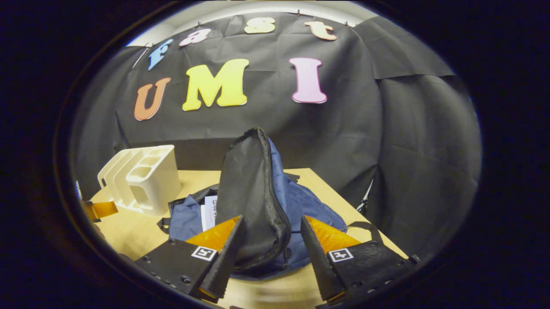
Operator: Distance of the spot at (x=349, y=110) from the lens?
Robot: 58.2 cm.
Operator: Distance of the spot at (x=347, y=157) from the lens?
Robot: 68.1 cm.
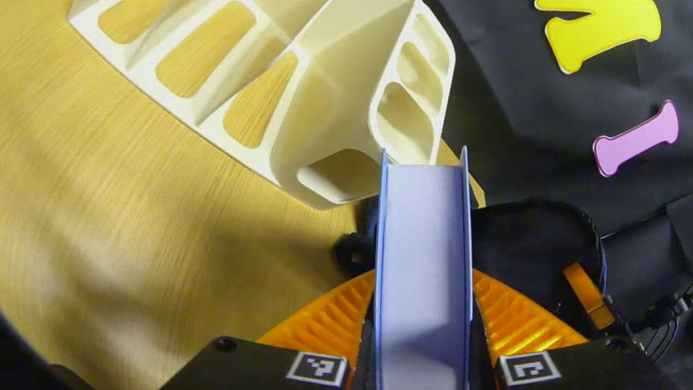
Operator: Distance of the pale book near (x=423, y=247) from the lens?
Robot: 11.8 cm.
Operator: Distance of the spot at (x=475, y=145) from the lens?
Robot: 72.5 cm.
